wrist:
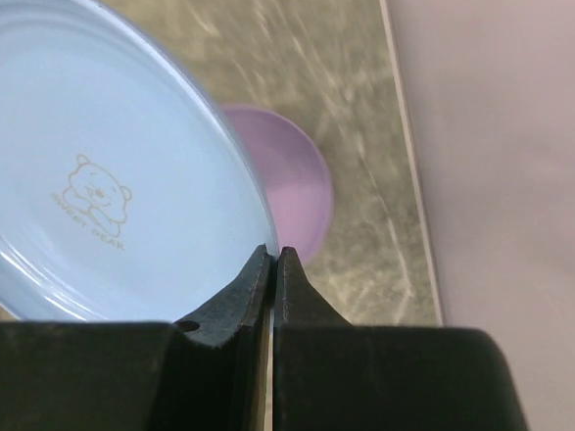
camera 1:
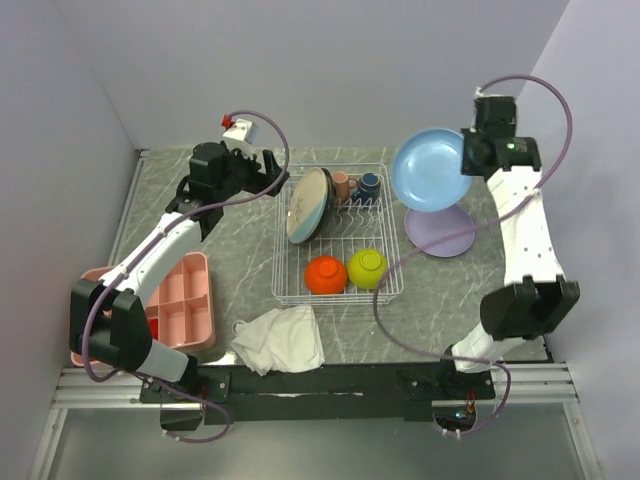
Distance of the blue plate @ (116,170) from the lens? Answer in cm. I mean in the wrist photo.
16.4 cm
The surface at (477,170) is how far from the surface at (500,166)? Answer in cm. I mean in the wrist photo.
3.4 cm
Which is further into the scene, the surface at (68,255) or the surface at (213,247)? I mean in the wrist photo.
The surface at (68,255)
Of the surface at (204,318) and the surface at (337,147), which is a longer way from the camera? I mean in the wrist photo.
The surface at (337,147)
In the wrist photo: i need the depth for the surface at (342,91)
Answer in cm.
45.3 cm
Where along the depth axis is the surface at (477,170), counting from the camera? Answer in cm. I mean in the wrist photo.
40.3 cm
